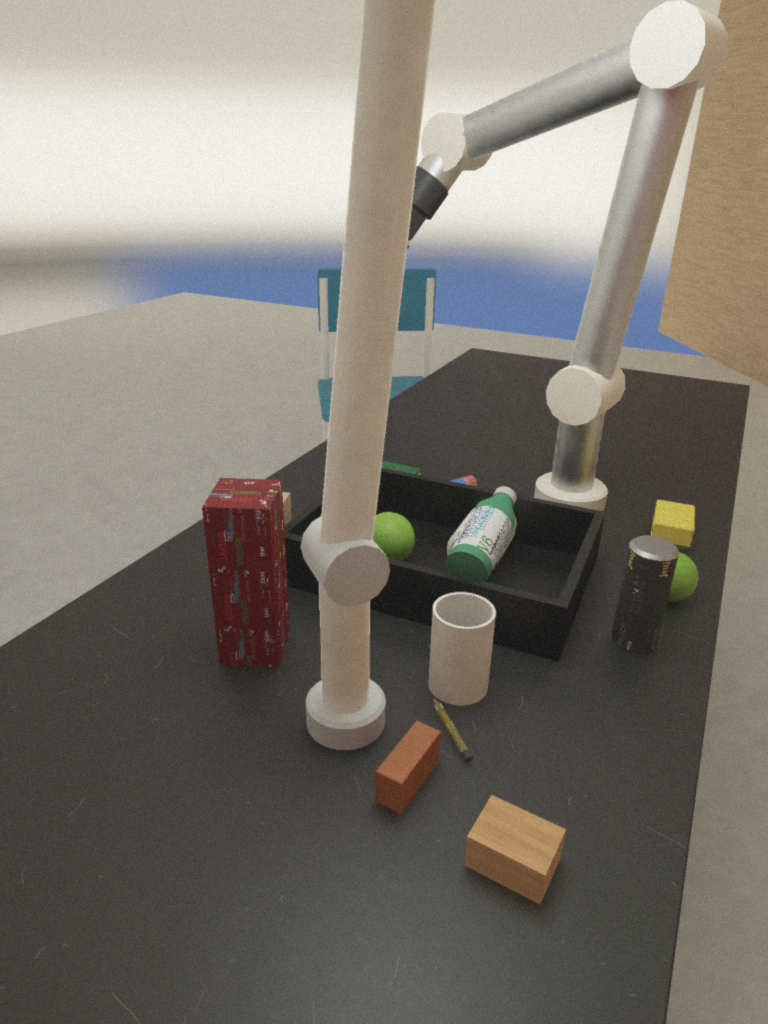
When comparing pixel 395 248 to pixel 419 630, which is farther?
pixel 419 630

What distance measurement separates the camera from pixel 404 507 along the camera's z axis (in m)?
1.125

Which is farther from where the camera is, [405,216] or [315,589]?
[315,589]

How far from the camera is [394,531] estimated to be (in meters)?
0.963

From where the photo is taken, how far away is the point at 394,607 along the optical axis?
0.893 metres

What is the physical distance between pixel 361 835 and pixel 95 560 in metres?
1.984

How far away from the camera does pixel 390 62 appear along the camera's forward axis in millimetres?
462

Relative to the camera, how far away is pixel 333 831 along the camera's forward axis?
61.6 centimetres

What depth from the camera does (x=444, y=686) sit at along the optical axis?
2.472ft

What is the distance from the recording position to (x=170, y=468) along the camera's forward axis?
3.033 m

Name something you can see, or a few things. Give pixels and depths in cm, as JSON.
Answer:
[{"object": "box", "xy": [248, 570], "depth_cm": 75.0}, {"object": "can", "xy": [644, 593], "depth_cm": 80.0}]

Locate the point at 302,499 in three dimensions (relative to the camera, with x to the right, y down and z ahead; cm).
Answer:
(-13.6, -2.1, 119.0)

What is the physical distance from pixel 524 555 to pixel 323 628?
455mm

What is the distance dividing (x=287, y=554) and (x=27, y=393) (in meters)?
3.540

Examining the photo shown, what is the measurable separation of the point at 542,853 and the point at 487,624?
22.2cm

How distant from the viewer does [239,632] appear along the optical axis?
0.787 metres

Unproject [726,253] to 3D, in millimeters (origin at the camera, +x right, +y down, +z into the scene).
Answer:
(2191, -1654, 4573)

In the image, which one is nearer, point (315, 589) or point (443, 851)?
point (443, 851)
